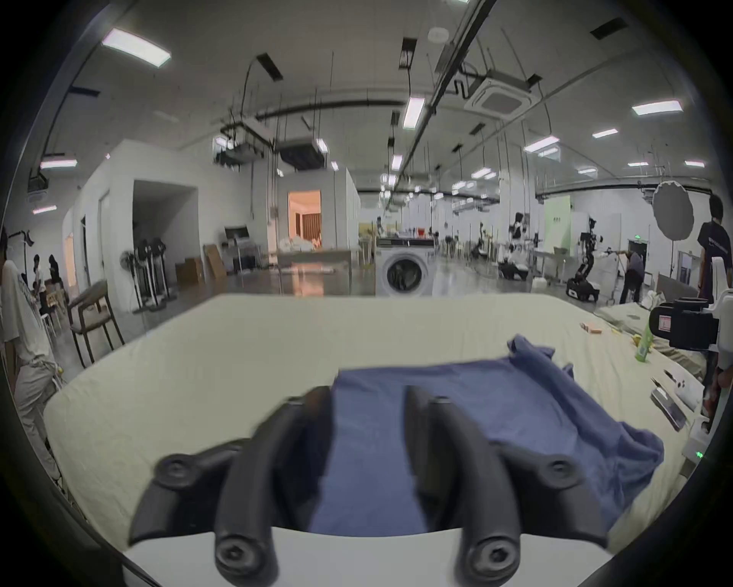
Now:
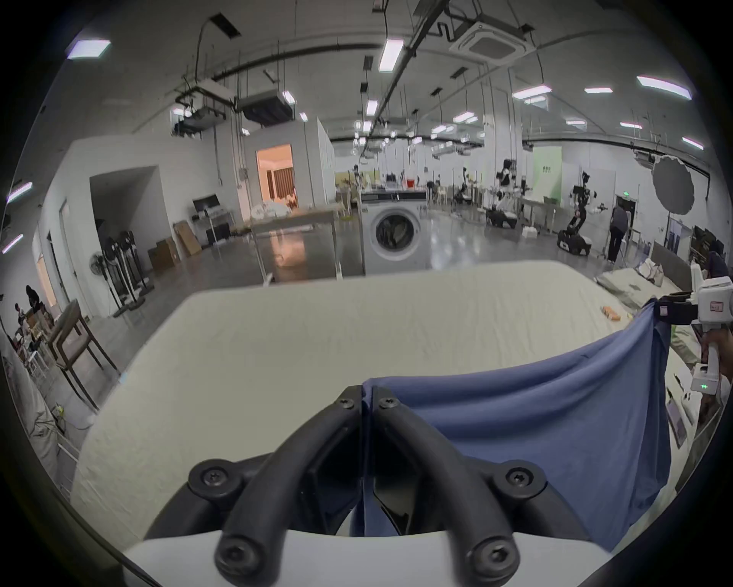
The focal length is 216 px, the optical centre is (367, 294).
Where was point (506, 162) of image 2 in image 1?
[518, 215]
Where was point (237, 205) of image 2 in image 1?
[265, 241]
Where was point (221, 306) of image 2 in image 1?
[248, 304]
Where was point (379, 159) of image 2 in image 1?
[403, 213]
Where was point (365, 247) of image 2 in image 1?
[376, 287]
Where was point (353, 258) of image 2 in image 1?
hidden
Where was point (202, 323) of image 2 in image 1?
[229, 311]
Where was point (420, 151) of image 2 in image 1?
[441, 207]
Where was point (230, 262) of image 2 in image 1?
[252, 290]
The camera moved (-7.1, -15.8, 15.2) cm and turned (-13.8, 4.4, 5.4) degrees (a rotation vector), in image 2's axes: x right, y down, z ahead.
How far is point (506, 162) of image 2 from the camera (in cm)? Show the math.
Match in image 1: (518, 215)
Lens distortion: too large to triangulate
Depth ≈ 343.9 cm
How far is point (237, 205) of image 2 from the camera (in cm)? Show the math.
Match in image 1: (265, 241)
Lens distortion: too large to triangulate
Depth ≈ 500.3 cm
